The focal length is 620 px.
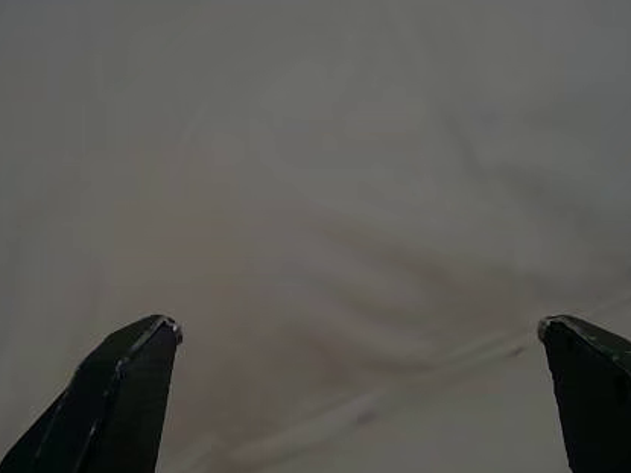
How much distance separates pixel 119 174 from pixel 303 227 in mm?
88

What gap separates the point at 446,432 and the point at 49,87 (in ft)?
0.878

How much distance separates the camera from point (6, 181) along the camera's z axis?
286 millimetres

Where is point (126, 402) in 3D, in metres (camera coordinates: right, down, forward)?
(-0.025, 0.022, 0.083)

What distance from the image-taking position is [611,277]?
0.315m

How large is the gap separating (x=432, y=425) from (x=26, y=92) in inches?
10.52

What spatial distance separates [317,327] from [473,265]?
8.0cm

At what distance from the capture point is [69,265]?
0.268 metres

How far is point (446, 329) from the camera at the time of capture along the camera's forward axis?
0.963ft

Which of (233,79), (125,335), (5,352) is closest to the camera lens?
(125,335)

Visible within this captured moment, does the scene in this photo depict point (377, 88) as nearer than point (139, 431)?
No

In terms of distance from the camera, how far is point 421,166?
0.299m

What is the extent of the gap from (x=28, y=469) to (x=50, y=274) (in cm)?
21.5

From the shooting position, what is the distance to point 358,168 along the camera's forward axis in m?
0.293

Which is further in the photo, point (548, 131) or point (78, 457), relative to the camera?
point (548, 131)

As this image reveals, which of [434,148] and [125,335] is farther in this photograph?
[434,148]

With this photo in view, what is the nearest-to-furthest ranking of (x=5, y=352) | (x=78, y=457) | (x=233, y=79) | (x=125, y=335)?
(x=78, y=457)
(x=125, y=335)
(x=5, y=352)
(x=233, y=79)

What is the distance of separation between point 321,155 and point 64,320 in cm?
13.5

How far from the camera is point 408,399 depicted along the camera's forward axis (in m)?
0.309

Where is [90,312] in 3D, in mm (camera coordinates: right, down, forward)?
(-95, 32, 261)

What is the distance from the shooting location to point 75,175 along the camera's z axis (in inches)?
11.23

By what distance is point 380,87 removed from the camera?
0.320m

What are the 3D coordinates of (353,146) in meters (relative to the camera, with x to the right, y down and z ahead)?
(0.018, -0.042, 0.299)
